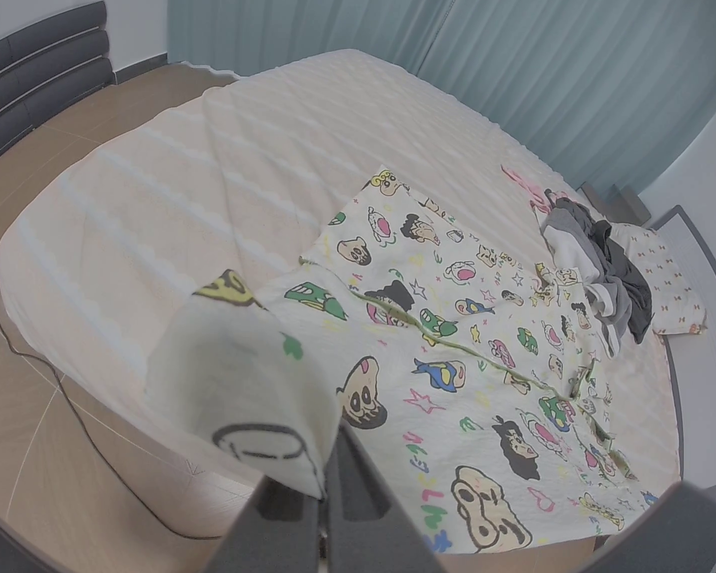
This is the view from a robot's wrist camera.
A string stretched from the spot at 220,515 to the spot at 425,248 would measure 26 inches.
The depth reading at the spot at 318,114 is 18 inches.
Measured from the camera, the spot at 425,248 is 14 inches away.
